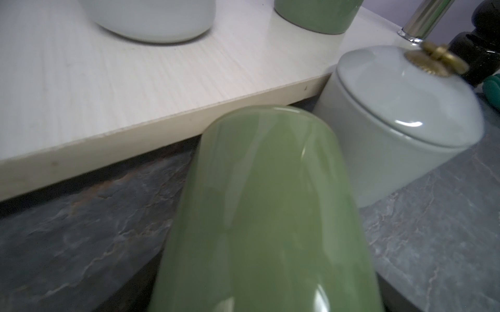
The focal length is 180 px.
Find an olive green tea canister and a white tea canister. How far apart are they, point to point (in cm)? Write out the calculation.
Olive green tea canister: pixel (325, 16), depth ≈ 14.6 cm
White tea canister: pixel (400, 109), depth ≈ 7.4 cm
Difference across the image ≈ 9.0 cm
Depth difference = 14.6 - 7.4 = 7.2 cm
Distance = √(difference across the image² + depth difference²) = √(9.0² + 7.2²) = 11.5 cm
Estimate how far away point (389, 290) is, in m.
0.063
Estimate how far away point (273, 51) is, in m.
0.120
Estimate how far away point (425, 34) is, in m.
0.186
